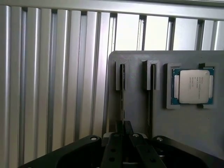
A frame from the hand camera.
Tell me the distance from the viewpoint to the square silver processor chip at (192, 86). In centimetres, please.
That's 17.0 cm.
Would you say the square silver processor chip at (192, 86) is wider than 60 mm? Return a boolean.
False
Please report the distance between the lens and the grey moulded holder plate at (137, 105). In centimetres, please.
It's 18.5 cm away.
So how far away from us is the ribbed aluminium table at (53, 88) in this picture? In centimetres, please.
About 19.3 cm from the camera.
